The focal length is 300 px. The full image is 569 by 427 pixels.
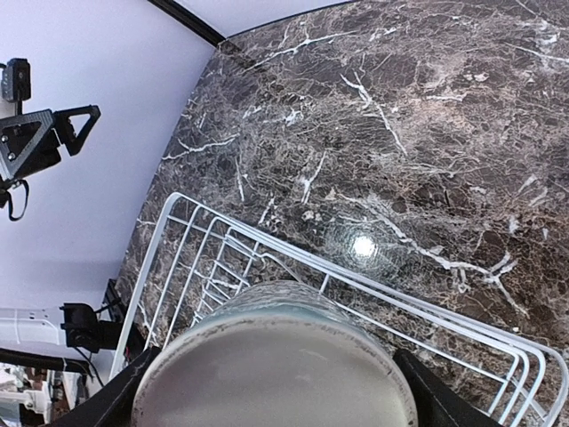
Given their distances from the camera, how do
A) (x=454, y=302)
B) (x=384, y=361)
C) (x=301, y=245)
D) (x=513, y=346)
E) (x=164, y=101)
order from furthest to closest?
(x=164, y=101)
(x=301, y=245)
(x=454, y=302)
(x=513, y=346)
(x=384, y=361)

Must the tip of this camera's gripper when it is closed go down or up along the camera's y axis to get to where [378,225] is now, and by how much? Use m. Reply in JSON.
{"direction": "up", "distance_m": 0.041}

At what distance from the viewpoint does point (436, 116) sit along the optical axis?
0.919 feet

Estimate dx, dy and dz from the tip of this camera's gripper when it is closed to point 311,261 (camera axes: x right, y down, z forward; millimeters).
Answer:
(37, -2, 222)

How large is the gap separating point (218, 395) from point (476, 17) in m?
0.440

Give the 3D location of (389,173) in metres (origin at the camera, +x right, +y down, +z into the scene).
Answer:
(0.119, -0.043, 0.302)

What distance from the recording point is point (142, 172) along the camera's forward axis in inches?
28.28

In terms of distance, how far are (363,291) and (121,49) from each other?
2.396 ft

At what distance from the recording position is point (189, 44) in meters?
0.711

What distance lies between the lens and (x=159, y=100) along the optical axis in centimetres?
70.0

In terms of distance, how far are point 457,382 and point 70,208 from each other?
30.64 inches

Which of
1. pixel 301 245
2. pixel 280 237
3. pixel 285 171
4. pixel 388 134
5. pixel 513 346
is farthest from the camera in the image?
pixel 285 171

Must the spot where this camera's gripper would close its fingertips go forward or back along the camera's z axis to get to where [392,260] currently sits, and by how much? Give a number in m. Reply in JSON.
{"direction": "forward", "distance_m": 0.180}

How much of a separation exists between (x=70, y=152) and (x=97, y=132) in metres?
0.340

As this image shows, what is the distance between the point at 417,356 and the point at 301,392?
0.698ft

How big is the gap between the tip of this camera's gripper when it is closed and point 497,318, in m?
0.208

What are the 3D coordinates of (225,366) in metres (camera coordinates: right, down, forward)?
(-0.013, 0.037, 0.068)

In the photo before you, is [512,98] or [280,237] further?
[280,237]

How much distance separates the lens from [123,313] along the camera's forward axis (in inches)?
23.51

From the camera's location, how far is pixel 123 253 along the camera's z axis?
0.729 metres

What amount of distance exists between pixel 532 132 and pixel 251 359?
11.92 inches

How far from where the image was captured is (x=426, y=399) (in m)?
0.066

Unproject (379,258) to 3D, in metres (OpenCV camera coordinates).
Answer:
(0.100, 0.043, 0.284)

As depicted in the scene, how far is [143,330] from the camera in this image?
0.533m

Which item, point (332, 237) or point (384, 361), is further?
point (332, 237)

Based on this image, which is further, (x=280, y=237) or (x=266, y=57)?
(x=266, y=57)

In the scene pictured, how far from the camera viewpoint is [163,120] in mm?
721
